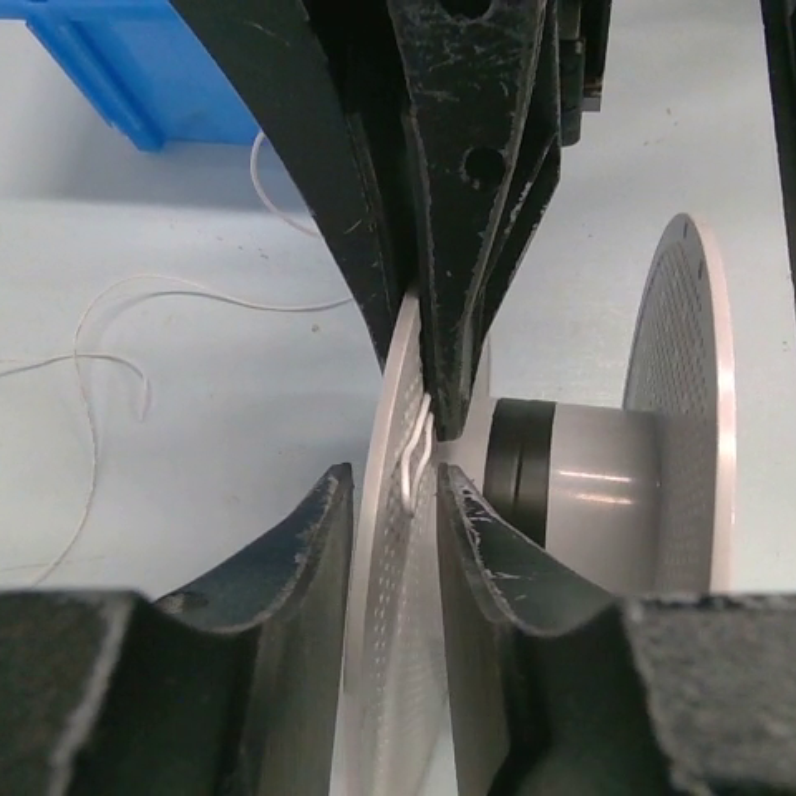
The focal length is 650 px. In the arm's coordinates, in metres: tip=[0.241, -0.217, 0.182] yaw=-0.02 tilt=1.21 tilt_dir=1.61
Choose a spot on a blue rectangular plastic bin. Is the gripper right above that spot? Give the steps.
Blue rectangular plastic bin: pixel (133, 57)
Going straight down, the gripper lands at: (394, 480)
Error right in the picture ≈ -0.152 m
Error up in the picture ≈ 0.244 m
Picture right, in the arm's axes = (cos(yaw), sin(yaw)) = (cos(-0.02), sin(-0.02)) = (1.000, -0.020)
Picture up, in the arm's axes = (-sin(yaw), cos(yaw)) = (0.020, 1.000)
Move = error right * picture right + error up * picture up = -0.152 * (1.000, -0.020) + 0.244 * (0.020, 1.000) = (-0.147, 0.247) m
Goal = tip + move = (0.241, -0.217) + (-0.147, 0.247) = (0.094, 0.030) m
Length of the move = sqrt((-0.147)^2 + 0.247^2) = 0.287 m
Lined up (within 0.02 m)? 0.287 >= 0.02, so no
